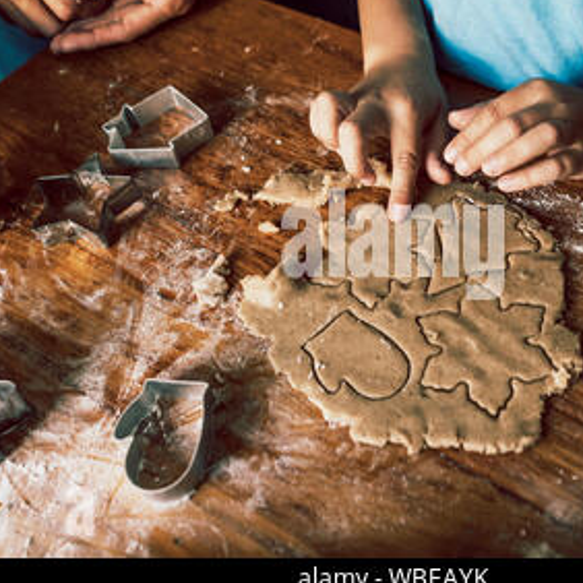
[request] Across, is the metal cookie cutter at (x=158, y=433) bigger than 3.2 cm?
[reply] Yes.
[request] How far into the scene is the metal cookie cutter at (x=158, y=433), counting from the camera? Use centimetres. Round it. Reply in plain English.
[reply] I'd estimate 40 cm.
